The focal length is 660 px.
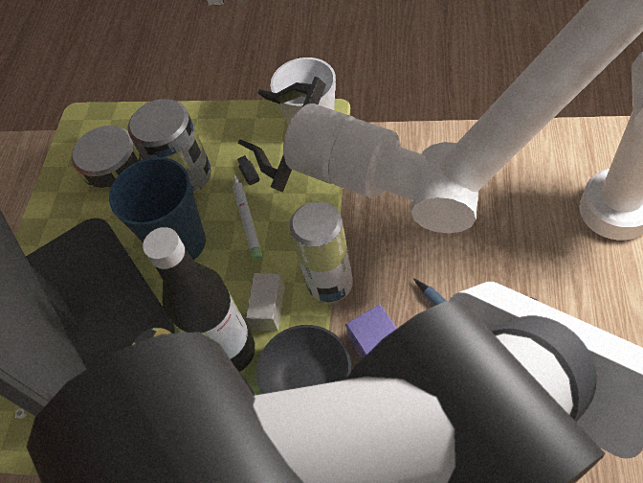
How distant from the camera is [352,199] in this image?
82.8 cm

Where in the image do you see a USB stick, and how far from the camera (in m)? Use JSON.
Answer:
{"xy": [248, 171], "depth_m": 0.859}

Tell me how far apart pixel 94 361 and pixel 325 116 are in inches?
14.69

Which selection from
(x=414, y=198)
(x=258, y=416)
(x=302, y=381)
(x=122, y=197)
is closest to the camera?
(x=258, y=416)

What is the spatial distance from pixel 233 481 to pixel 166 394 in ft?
0.129

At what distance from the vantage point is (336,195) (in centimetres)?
83.4

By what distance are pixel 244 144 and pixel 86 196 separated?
267 mm

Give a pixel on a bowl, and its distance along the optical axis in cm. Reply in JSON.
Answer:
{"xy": [302, 359], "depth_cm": 72.1}

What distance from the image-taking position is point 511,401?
27.8 cm

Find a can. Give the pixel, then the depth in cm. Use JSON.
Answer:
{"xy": [170, 138], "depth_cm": 77.2}

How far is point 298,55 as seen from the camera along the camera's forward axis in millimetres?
2033

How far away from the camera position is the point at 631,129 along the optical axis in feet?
2.105

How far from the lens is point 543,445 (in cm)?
26.6

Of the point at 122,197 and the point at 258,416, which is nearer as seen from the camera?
the point at 258,416

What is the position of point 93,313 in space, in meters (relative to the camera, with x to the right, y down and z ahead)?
(-0.266, 0.084, 0.777)

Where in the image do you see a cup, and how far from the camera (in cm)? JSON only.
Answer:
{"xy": [156, 198], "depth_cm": 79.7}

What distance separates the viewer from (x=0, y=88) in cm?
211.9

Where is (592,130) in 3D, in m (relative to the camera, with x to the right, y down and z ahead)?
(0.343, -0.140, 0.838)

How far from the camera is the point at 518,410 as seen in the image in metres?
0.275

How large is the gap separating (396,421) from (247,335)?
0.453m

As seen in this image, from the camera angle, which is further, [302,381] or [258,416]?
[302,381]
